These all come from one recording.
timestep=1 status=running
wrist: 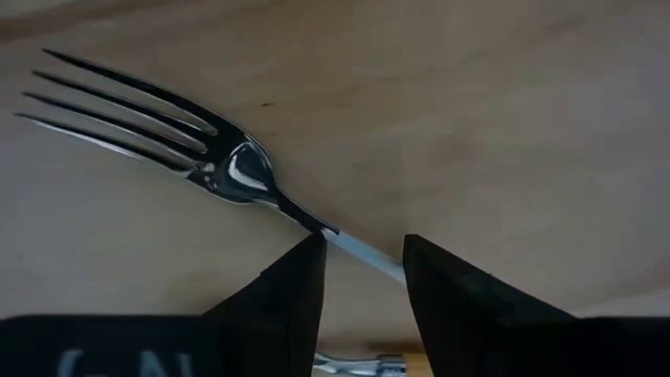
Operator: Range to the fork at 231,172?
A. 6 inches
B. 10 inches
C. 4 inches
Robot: C
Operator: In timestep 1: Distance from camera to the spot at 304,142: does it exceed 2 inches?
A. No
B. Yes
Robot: B
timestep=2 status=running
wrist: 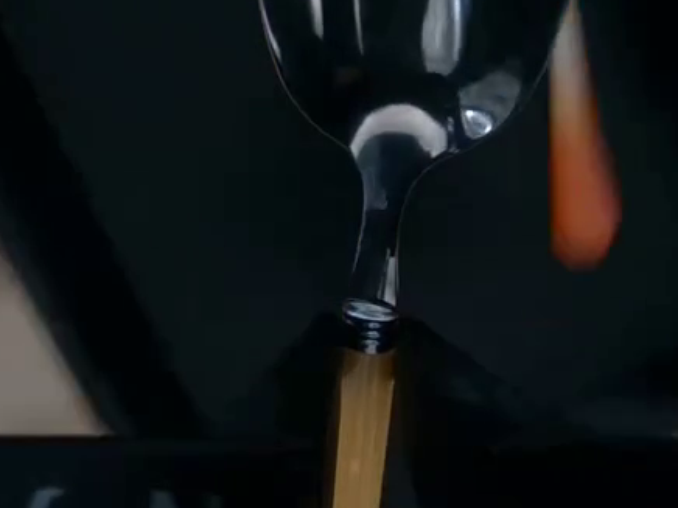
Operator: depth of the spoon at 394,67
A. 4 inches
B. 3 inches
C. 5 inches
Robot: A
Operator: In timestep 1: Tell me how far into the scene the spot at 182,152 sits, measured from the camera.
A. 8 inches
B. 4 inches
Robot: B
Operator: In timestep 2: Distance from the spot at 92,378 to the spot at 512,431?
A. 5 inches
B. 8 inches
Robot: A
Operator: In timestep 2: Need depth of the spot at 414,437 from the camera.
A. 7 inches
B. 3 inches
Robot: B
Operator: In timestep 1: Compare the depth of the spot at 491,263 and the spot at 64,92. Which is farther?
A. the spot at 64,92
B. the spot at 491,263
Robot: B
